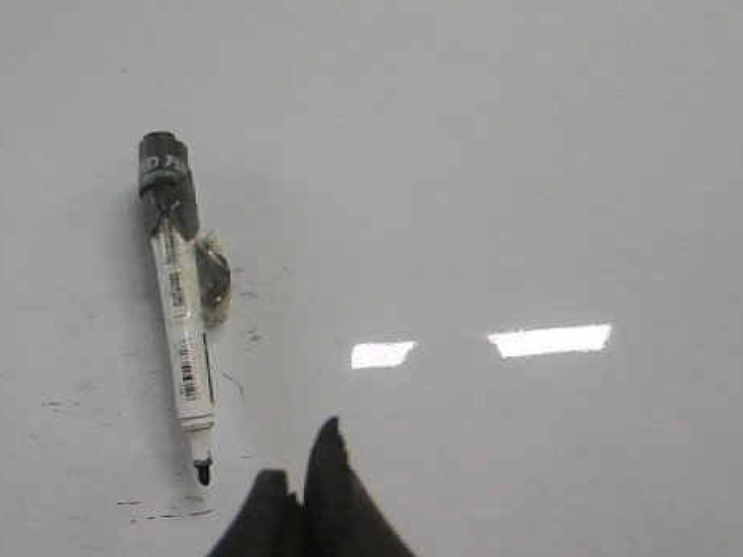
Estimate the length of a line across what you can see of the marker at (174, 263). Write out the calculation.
Physical span ≈ 13.6 cm
Edge pixels: (160, 133), (199, 481)
Span in the image = √((199 − 160)² + (481 − 133)²) = 350 px
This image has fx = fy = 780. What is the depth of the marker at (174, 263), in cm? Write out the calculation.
Depth = focal length × physical span ÷ span in the image = 780 × 13.6 ÷ 350 = 30.3 cm
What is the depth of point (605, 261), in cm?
33.4
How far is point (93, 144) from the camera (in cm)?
32.8
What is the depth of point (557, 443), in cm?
32.7
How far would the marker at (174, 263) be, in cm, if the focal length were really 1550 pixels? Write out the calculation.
Depth = focal length × physical span ÷ span in the image = 1550 × 13.6 ÷ 350 = 60.2 cm
